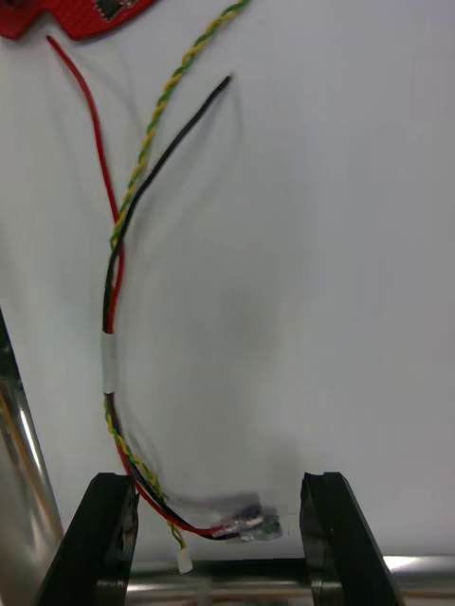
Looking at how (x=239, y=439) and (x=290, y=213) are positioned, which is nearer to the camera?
(x=290, y=213)

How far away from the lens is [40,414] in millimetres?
150

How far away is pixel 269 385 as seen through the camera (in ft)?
0.454

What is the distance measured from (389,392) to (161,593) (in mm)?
130

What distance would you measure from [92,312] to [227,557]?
0.398ft

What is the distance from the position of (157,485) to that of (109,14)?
166mm

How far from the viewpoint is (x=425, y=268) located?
122 mm

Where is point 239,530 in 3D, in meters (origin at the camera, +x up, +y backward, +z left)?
(-0.093, -0.150, -0.008)

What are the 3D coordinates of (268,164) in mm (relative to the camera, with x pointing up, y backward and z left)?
(44, -117, -16)

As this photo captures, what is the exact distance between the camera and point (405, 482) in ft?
0.475

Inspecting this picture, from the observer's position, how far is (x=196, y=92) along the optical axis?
0.372 feet

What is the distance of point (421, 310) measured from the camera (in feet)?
0.414

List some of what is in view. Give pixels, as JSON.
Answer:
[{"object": "cable", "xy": [118, 284]}]

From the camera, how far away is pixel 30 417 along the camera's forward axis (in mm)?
151

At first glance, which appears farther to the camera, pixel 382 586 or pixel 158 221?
pixel 158 221

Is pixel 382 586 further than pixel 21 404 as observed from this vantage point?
No

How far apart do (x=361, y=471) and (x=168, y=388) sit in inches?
3.23

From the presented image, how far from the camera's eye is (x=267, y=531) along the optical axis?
0.150 m
